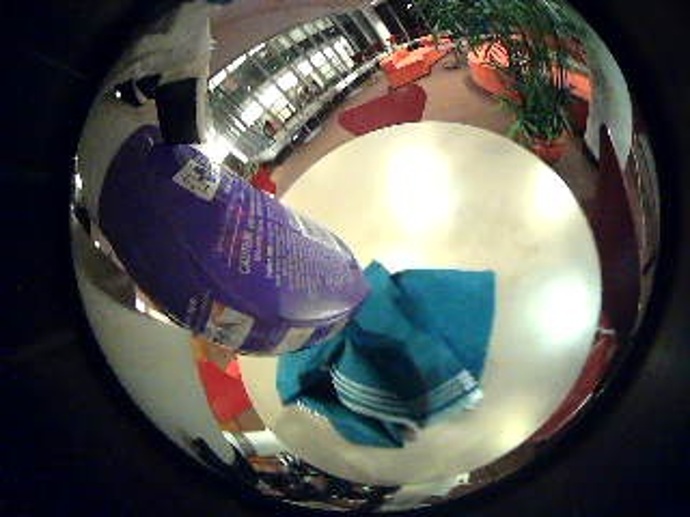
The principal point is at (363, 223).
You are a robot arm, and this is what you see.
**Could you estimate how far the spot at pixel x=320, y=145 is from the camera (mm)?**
Approx. 3117 millimeters.

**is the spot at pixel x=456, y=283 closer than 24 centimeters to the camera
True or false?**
True.

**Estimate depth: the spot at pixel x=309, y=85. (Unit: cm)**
Approx. 376.4 centimeters.

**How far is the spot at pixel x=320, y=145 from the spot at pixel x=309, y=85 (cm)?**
Approx. 257.6 centimeters.

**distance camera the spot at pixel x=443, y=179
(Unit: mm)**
Approx. 286 millimeters.

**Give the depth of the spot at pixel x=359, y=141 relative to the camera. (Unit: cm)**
Approx. 55.5 centimeters.

